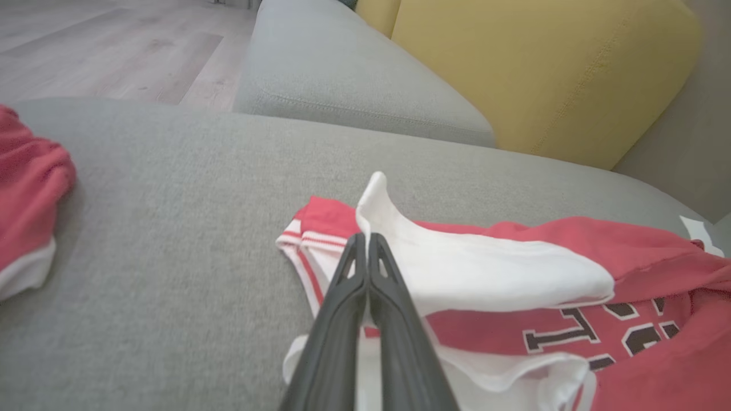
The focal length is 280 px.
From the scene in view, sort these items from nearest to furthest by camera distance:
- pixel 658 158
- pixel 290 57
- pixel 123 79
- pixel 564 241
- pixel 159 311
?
pixel 159 311
pixel 564 241
pixel 290 57
pixel 658 158
pixel 123 79

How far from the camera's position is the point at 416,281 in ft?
0.419

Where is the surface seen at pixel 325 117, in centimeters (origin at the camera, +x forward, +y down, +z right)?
(49.3, -17.8, -6.9)

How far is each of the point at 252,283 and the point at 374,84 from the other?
52.0 cm

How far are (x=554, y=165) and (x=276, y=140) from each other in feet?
1.335

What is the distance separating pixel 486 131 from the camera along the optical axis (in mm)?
634

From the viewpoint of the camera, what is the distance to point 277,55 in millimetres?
569

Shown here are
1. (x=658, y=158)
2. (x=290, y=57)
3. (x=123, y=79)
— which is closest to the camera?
(x=290, y=57)

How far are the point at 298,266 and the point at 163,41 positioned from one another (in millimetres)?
2016

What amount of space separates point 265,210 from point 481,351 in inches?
6.15

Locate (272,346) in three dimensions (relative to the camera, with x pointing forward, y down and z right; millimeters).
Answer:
(128, 59, -43)

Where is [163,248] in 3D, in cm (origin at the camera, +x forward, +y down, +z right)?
(15.1, 1.7, -11.1)

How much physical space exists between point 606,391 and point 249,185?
250 millimetres

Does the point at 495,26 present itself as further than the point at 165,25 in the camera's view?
No

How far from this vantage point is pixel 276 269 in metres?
0.157

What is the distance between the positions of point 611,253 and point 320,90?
1.554ft

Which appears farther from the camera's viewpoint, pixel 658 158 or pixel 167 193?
pixel 658 158

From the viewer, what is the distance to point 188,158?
0.216 m

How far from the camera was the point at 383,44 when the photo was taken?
934mm

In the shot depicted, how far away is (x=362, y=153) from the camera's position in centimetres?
28.8

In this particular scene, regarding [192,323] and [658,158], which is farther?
[658,158]

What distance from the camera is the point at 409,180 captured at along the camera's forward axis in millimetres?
264

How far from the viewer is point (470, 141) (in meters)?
0.607
